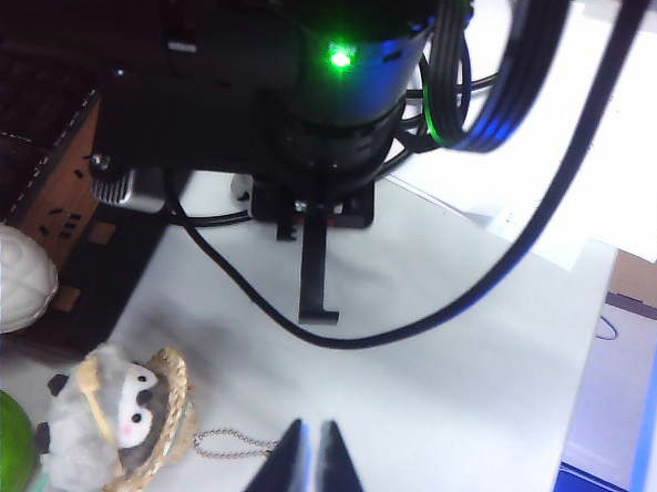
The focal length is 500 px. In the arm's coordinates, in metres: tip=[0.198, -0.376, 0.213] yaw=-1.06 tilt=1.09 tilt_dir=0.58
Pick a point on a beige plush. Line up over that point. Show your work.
Beige plush: pixel (125, 417)
Where the gripper would land: below the image
Error right in the image ≈ -0.114 m
Error up in the image ≈ 0.030 m
Image right, in the arm's axes = (cos(yaw), sin(yaw)) = (cos(-1.06), sin(-1.06)) = (0.489, -0.872)
Image up, in the arm's axes = (-sin(yaw), cos(yaw)) = (0.872, 0.489)
Move = error right × image right + error up × image up = -0.114 × (0.489, -0.872) + 0.030 × (0.872, 0.489) = (-0.030, 0.114) m
Target = tip + move = (0.198, -0.376) + (-0.030, 0.114) = (0.168, -0.262) m
Length of the move = √((-0.030)² + 0.114²) = 0.118 m
Lined up to begin with (within 0.02 m)? 0.118 ≥ 0.02, so no
